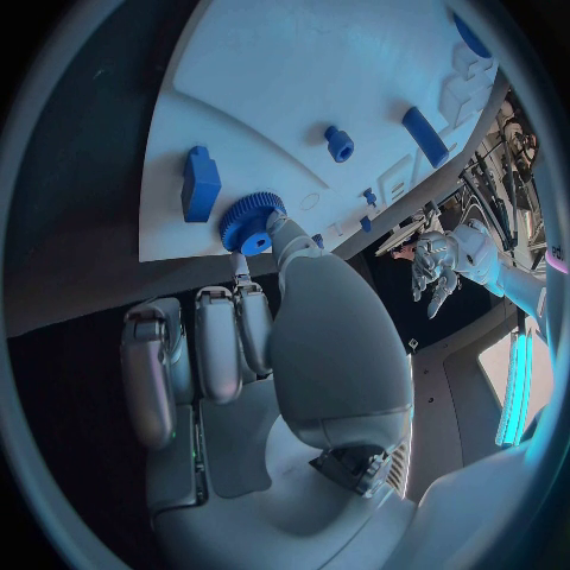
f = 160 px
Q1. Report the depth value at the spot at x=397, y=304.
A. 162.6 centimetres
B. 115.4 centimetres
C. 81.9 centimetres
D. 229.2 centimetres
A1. D

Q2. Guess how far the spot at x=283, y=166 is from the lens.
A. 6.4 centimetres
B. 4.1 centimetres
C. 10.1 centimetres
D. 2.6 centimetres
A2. C

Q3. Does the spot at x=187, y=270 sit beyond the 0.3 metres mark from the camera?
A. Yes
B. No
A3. B

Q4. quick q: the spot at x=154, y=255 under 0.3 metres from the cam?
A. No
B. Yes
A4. B

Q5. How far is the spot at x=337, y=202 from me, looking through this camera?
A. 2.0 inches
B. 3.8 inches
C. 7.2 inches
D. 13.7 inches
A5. C

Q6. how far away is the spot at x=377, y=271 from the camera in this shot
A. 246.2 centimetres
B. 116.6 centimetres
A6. A

